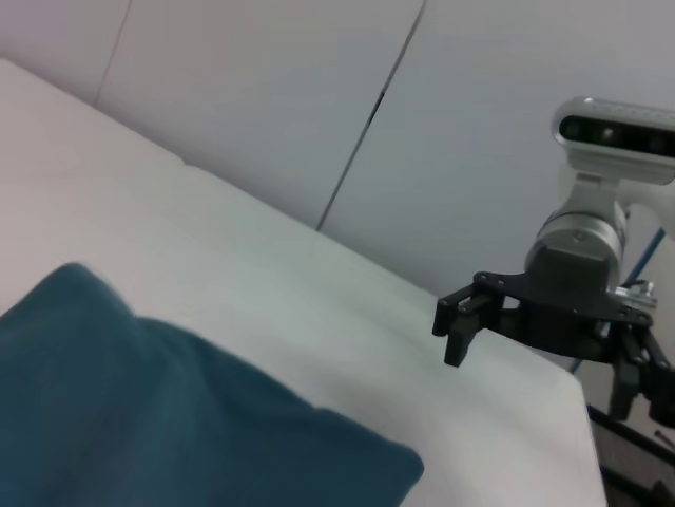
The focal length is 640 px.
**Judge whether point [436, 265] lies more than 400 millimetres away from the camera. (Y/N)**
Y

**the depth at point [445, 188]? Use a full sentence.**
The distance from the camera to point [445, 188] is 838 millimetres.

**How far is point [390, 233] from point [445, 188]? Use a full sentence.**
Measured point to point, point [390, 233] and point [445, 188] are 96 millimetres apart.

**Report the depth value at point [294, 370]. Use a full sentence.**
The camera depth at point [294, 370] is 494 millimetres.

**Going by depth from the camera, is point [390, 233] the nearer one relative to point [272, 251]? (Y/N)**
N

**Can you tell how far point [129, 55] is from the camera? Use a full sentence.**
Point [129, 55] is at a depth of 907 millimetres.

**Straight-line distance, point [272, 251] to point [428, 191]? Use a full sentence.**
The 3D distance between point [272, 251] and point [428, 191] comes to 246 millimetres.

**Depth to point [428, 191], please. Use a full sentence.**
The distance between the lens and point [428, 191] is 845 millimetres.

